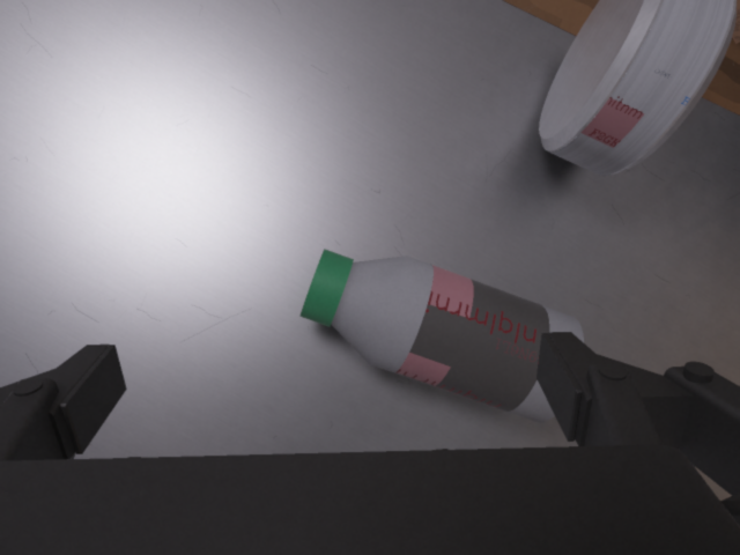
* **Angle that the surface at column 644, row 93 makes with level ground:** 44°
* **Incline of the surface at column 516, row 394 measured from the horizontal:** 43°
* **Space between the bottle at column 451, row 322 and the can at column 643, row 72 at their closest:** 6.3 centimeters
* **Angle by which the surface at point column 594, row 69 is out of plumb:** 0°
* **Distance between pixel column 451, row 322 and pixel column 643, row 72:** 11.2 centimeters
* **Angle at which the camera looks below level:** 81°
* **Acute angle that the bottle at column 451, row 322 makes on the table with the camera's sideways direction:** 19°
